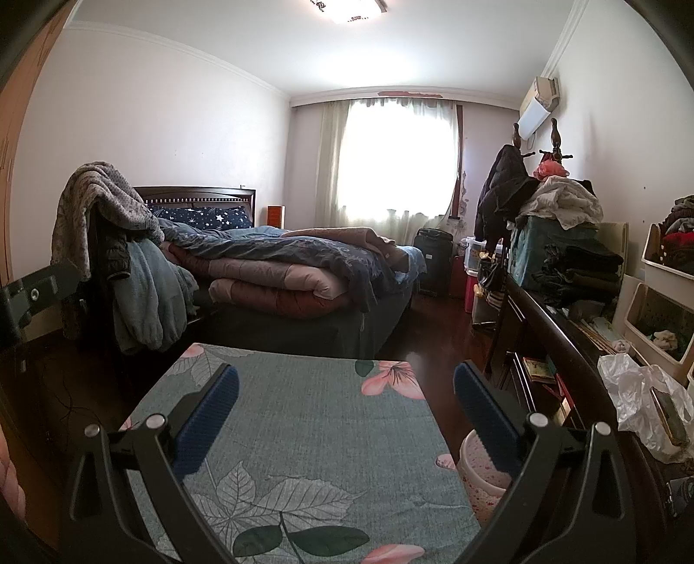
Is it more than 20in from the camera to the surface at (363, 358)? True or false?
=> true
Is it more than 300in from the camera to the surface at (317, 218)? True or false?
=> false
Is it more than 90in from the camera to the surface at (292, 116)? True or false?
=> true
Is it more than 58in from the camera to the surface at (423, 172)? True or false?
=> true
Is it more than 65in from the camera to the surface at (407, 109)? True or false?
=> true
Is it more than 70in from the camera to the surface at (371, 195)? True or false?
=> true
